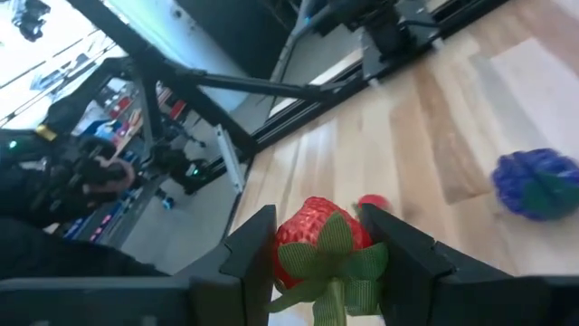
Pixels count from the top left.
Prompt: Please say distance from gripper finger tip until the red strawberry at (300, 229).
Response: 25 mm.

